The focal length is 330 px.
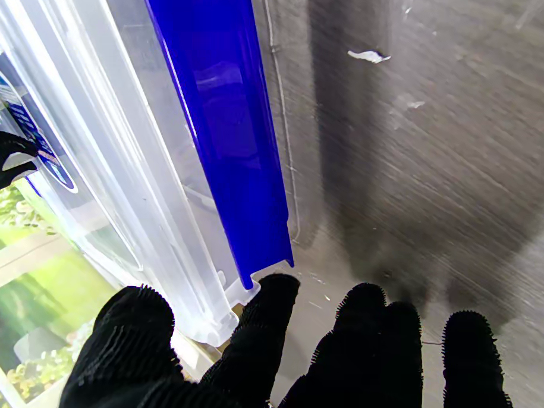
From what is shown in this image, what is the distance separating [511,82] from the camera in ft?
0.256

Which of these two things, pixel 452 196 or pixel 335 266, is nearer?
pixel 452 196

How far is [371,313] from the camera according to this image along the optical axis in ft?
0.370

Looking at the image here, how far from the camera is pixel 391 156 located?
112 millimetres

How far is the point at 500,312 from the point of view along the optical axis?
0.380ft

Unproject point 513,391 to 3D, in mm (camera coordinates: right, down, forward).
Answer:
(109, 84, 133)

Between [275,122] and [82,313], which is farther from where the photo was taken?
[82,313]

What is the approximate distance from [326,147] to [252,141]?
3.6 centimetres

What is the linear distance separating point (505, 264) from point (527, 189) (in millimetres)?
31

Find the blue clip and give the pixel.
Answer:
[224,141]

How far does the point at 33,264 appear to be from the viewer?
56.7 cm

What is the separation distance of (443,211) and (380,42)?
0.059 metres

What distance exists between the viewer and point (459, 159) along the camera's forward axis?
0.317ft

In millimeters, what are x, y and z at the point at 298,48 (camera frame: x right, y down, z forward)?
(9, -54, 115)

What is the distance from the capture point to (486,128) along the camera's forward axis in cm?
8.7

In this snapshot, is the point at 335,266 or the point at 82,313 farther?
the point at 82,313

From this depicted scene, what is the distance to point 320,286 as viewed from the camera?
19.2 centimetres

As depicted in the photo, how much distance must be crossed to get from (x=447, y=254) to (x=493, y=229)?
21 millimetres
